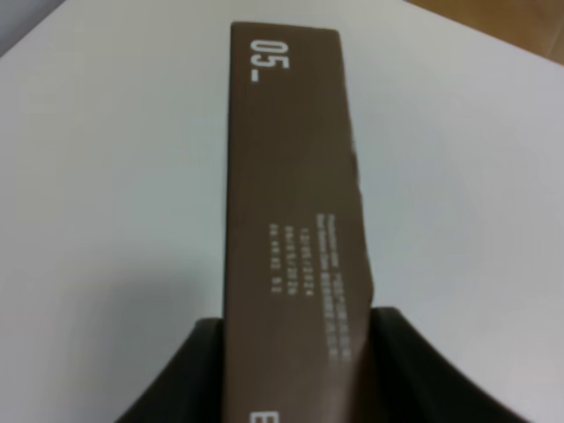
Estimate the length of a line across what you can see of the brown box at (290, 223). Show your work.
Physical size ≈ 2.9 cm
Opposite edges: (226, 222), (363, 225)
Size in the image = √((363 - 226)² + (225 - 222)²) = 137 px
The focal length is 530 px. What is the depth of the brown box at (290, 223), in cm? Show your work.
Distance = focal length × physical size / size in the image = 530 × 2.9 / 137 = 11.2 cm
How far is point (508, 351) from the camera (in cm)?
26.0
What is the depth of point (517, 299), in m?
0.274
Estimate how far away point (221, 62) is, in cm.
35.0
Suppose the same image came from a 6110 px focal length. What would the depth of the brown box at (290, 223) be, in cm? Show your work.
Distance = focal length × physical size / size in the image = 6110 × 2.9 / 137 = 129.3 cm
